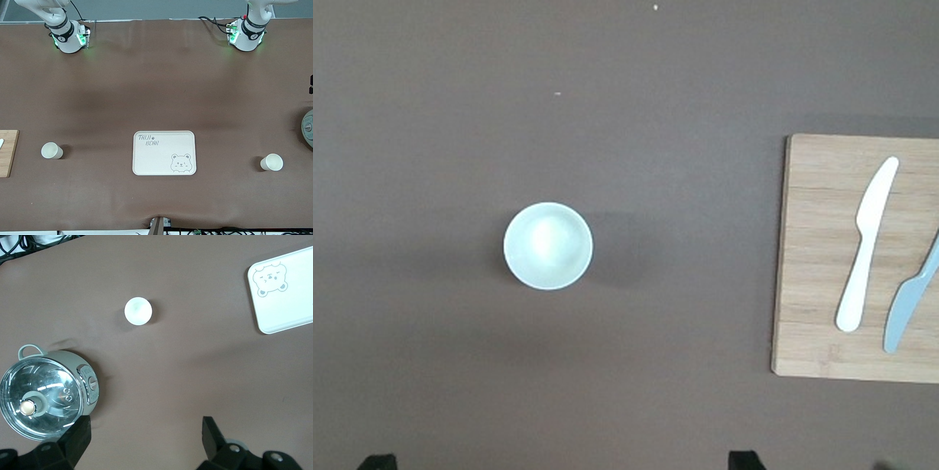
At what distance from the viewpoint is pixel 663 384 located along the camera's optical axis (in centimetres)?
56.9

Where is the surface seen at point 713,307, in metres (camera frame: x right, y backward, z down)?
(0.089, -0.568, 0.073)

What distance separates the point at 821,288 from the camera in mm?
556

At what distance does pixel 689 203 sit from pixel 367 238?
33.0 cm

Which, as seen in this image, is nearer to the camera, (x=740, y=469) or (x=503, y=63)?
(x=740, y=469)

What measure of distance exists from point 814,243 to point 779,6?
23.4cm

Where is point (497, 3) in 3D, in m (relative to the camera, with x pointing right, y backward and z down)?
(-0.128, -0.555, -0.229)

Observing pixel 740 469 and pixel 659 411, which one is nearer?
pixel 740 469

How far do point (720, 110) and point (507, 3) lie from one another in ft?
0.771

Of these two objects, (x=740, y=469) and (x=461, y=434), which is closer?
(x=740, y=469)

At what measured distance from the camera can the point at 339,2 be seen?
0.553 meters

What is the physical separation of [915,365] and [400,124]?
0.568m

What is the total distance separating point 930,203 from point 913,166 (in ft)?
0.128

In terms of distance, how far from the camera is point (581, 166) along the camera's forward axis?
22.11 inches

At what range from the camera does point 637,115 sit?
1.839ft

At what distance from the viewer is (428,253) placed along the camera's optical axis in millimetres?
562

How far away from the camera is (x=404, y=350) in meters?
0.564

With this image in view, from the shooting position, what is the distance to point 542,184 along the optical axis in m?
0.561

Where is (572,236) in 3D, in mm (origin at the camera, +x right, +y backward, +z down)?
(-50, -515, 2)

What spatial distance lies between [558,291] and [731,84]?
0.268 meters

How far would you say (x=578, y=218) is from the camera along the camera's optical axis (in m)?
0.489
